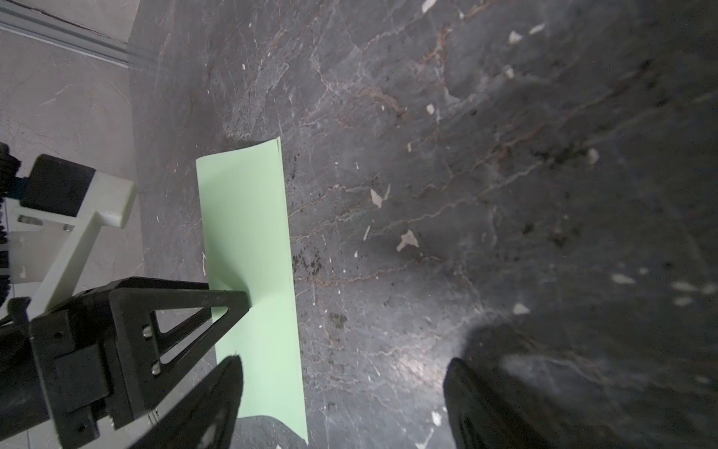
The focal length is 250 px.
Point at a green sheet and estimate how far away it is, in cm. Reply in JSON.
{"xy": [240, 178], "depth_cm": 19.7}
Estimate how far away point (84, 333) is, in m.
0.133
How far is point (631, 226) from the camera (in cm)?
6.8
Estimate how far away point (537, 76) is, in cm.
7.9
